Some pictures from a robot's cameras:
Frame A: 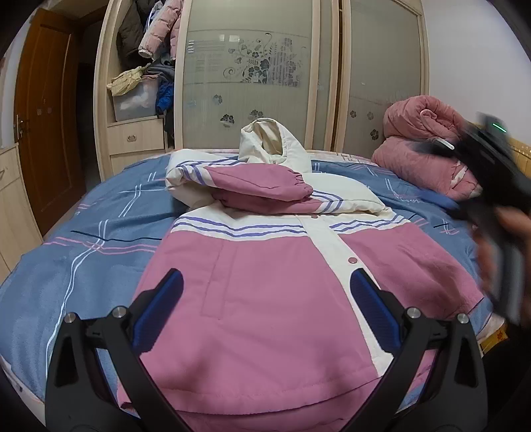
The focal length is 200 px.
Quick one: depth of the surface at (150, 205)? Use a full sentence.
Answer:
The surface at (150, 205) lies at roughly 41.6 centimeters from the camera.
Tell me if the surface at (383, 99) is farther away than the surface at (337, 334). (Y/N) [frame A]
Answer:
Y
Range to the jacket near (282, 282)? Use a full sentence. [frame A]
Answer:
The estimated depth of the jacket near (282, 282) from the camera is 24.3 centimeters.
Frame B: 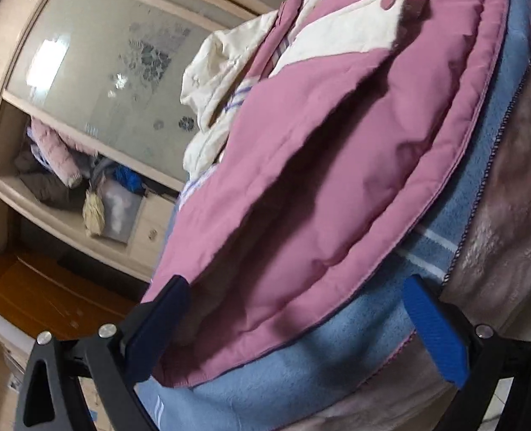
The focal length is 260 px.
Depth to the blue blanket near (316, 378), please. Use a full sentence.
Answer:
Measured from the camera, the blue blanket near (316, 378) is 10.7 centimeters away.
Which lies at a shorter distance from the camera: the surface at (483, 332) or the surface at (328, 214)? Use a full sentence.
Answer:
Of the two, the surface at (483, 332) and the surface at (328, 214), the one nearest the camera is the surface at (483, 332).
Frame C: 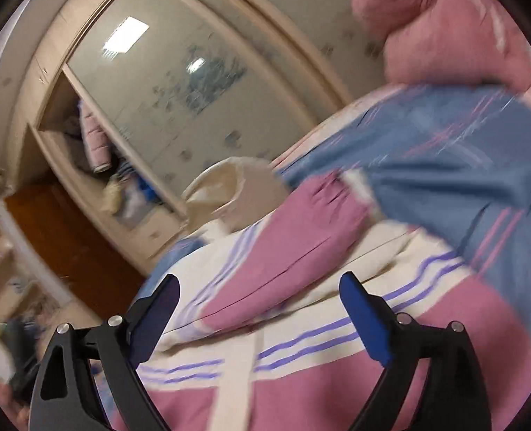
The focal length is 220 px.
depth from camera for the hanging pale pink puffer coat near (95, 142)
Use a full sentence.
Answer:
From where the picture was taken, the hanging pale pink puffer coat near (95, 142) is about 91.6 centimeters away.
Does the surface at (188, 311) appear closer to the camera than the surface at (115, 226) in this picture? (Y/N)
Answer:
Y
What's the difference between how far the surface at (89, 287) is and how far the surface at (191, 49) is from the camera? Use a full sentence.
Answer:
The front-to-back separation from the surface at (191, 49) back to the surface at (89, 287) is 65.5 centimeters.
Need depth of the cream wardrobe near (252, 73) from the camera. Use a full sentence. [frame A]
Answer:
Measured from the camera, the cream wardrobe near (252, 73) is 95.0 centimeters away.
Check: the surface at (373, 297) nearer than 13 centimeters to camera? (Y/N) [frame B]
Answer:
Y
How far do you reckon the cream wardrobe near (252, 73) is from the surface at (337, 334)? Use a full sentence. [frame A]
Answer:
The distance from the cream wardrobe near (252, 73) to the surface at (337, 334) is 119.0 centimeters.
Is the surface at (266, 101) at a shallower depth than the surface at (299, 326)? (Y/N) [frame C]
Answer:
N
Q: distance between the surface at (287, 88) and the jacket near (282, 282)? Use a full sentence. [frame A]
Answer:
A straight line from the surface at (287, 88) to the jacket near (282, 282) would be 111.2 centimeters long.
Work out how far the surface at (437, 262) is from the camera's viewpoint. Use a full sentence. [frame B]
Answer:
Seen from the camera, the surface at (437, 262) lies at a depth of 9.2 centimeters.
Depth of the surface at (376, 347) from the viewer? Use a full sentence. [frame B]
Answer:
The z-distance from the camera to the surface at (376, 347) is 10.0 centimeters.
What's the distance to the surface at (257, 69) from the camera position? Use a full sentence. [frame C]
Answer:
The picture puts the surface at (257, 69) at a depth of 77.8 centimeters.
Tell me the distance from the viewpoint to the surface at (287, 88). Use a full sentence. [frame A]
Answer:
The distance between the lens and the surface at (287, 88) is 101.7 centimeters.
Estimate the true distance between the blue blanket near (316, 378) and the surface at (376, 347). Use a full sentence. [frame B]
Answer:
A straight line from the blue blanket near (316, 378) to the surface at (376, 347) would be 3.3 centimeters long.
